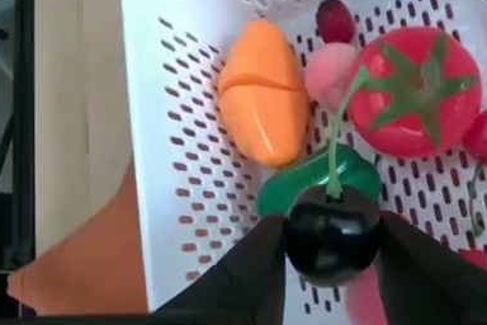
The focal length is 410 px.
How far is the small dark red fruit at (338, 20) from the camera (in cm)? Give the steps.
Physical size ≈ 1.8 cm
Edges: (316, 20), (353, 20)
Apparent size = 353 - 316 = 37 px
Distance from the camera = focal length · physical size / apparent size = 410 · 1.8 / 37 = 19.9 cm
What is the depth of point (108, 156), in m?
0.275
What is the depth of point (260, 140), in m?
0.190
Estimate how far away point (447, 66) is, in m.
0.154
